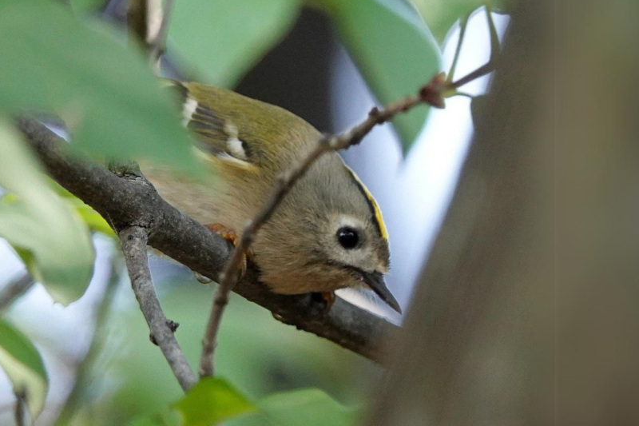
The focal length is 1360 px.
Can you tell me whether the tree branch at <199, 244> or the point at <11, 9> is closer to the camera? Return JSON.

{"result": "point at <11, 9>"}

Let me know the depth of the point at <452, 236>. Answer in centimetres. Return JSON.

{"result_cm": 20.5}

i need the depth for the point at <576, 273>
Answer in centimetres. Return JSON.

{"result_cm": 19.3}

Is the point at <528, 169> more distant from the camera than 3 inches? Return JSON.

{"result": true}

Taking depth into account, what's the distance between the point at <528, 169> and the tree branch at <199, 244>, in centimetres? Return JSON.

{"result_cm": 14.0}

